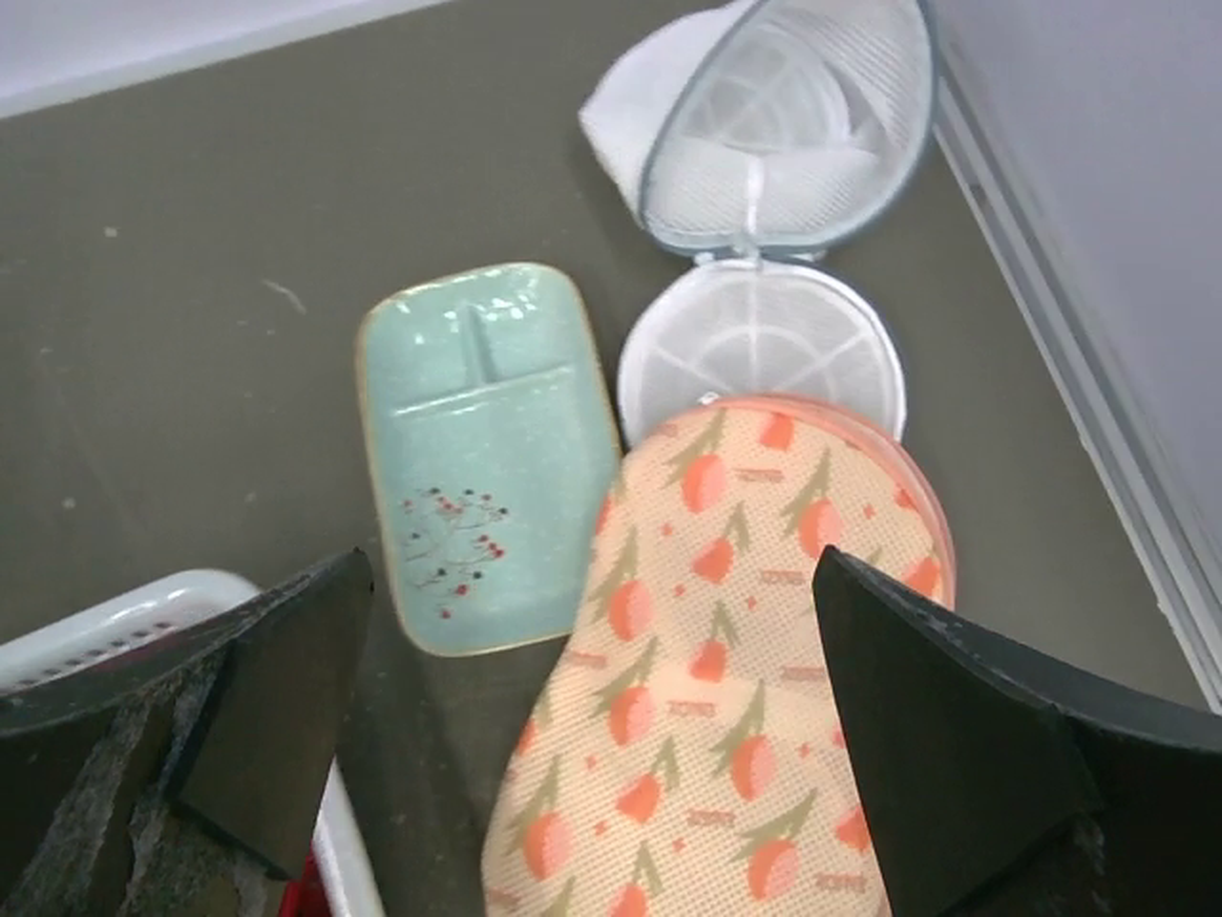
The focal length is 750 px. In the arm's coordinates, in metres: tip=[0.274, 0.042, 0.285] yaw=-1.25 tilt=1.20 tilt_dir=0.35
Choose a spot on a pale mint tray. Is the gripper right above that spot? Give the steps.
Pale mint tray: pixel (485, 409)
Spot straight below the gripper: (635, 658)
Error right in the picture ≈ -0.086 m
Error up in the picture ≈ 0.143 m
Picture right, in the arm's axes = (cos(yaw), sin(yaw)) = (cos(-1.25), sin(-1.25)) = (0.315, -0.949)
Picture up, in the arm's axes = (-sin(yaw), cos(yaw)) = (0.949, 0.315)
Move = error right × picture right + error up × picture up = -0.086 × (0.315, -0.949) + 0.143 × (0.949, 0.315) = (0.109, 0.127) m
New position = tip + move = (0.274, 0.042) + (0.109, 0.127) = (0.383, 0.169) m
Distance to move = √(0.109² + 0.127²) = 0.167 m
Lined up (within 0.02 m)? 0.167 ≥ 0.02, so no
